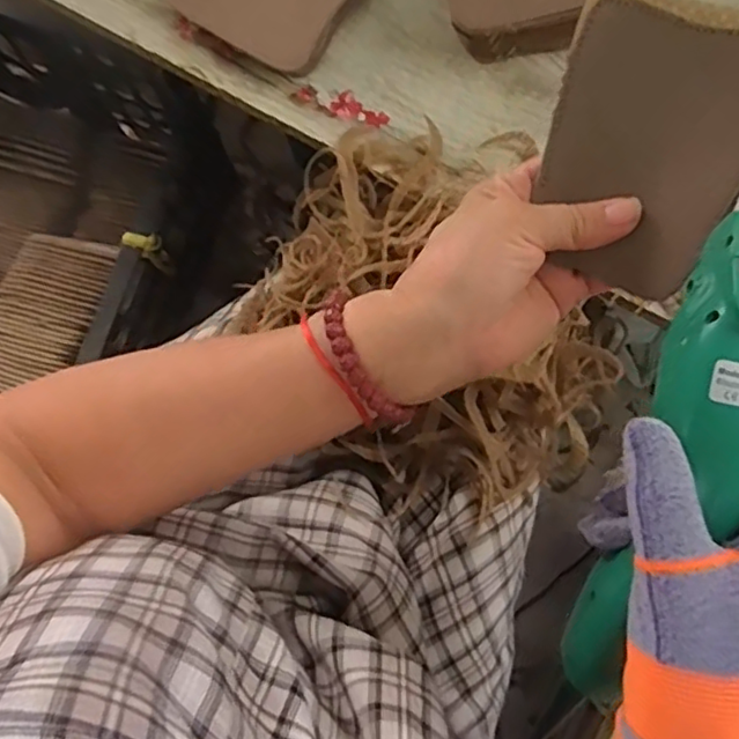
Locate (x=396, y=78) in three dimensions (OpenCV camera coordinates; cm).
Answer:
(1.9, -20.3, 47.6)

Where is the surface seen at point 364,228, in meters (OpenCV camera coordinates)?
(-0.002, -0.088, 0.431)

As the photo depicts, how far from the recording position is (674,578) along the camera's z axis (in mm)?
241

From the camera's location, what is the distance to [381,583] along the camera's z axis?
0.393 meters

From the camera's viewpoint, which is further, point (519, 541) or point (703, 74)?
point (519, 541)

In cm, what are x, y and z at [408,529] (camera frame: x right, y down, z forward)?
(2.7, 10.1, 45.5)

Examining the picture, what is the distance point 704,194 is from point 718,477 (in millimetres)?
114

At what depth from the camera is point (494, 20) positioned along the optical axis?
444mm

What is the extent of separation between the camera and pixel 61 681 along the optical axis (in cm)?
18.1

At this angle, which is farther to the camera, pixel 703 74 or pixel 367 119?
pixel 367 119

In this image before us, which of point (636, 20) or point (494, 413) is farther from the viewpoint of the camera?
point (494, 413)

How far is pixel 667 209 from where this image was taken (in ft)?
0.946

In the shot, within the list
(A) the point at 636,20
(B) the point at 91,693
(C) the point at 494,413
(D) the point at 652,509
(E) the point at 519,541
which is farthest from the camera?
(E) the point at 519,541

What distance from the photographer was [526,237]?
290 millimetres

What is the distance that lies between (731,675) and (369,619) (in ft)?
0.652

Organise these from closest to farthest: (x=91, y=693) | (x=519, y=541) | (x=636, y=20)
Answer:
(x=91, y=693) → (x=636, y=20) → (x=519, y=541)

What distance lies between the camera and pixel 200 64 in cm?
48.7

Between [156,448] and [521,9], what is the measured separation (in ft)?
1.169

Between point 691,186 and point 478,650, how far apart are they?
0.312m

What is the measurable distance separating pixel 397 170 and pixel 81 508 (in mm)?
278

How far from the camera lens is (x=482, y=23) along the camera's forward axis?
0.445 metres

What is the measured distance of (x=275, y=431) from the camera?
1.052ft

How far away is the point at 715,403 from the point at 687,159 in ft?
0.340
